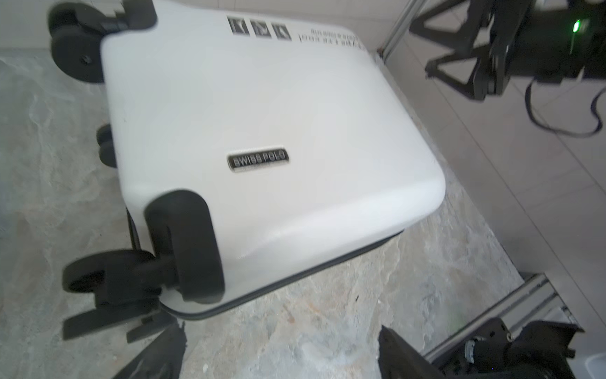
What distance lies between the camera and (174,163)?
0.169 m

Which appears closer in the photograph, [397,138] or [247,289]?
[247,289]

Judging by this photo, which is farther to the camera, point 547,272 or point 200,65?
point 547,272

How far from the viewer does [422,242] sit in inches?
21.07

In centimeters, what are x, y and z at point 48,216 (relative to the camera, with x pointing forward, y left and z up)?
(30.3, 36.9, -3.5)

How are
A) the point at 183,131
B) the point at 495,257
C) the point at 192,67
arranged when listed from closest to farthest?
the point at 183,131 → the point at 192,67 → the point at 495,257

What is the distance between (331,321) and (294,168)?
29.1cm

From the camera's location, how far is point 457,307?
1.615 ft

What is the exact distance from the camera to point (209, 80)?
0.717ft

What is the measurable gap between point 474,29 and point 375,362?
0.440 m

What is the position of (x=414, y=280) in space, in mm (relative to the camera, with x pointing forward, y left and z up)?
(485, -221, -171)

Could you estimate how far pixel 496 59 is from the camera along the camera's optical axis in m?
0.286

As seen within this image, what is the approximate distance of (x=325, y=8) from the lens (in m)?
0.655

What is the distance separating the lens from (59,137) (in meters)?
0.353

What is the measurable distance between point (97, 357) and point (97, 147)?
299 mm

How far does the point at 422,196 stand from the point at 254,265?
20.0 centimetres

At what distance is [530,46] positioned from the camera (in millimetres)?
274

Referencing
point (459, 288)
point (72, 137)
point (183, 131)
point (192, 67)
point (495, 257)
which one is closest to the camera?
point (183, 131)

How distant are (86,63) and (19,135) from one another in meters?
0.251

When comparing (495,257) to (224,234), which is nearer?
(224,234)

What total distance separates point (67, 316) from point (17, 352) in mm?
53

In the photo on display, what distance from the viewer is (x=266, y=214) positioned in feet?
0.592

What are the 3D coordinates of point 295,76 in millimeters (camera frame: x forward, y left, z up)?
(269, 10, 117)
